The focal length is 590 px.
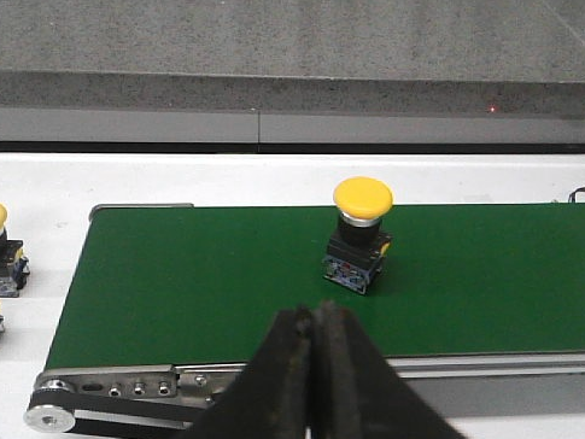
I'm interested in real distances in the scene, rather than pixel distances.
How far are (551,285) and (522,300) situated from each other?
3.0 cm

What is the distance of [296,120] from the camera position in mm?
635

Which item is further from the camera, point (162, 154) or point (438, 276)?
point (162, 154)

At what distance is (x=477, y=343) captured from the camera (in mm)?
380

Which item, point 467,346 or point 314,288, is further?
point 314,288

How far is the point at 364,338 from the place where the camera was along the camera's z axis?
0.099 m

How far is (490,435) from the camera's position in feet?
1.348

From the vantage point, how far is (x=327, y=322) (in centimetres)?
10.4

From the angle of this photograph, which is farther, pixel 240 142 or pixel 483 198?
pixel 240 142

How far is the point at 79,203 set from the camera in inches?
22.81

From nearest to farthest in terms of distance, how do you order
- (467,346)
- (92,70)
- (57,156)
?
(467,346), (92,70), (57,156)

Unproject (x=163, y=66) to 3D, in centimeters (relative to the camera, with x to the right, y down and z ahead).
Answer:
(-12.8, -15.2, 59.6)

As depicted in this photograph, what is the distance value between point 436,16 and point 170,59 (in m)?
0.334

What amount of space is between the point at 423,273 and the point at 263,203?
0.697 feet

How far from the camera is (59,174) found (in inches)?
24.11

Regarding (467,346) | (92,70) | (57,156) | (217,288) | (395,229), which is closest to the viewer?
(467,346)

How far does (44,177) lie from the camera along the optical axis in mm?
606

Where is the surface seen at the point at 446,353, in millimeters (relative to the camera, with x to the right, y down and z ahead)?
(98, 85, 375)

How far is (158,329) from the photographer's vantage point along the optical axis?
0.382m

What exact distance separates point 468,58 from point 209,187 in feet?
1.018

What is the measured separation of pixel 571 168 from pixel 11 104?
0.590 meters

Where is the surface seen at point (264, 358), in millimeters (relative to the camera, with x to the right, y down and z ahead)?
(-4, 21, 90)

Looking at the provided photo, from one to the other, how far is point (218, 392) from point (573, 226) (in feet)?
0.997
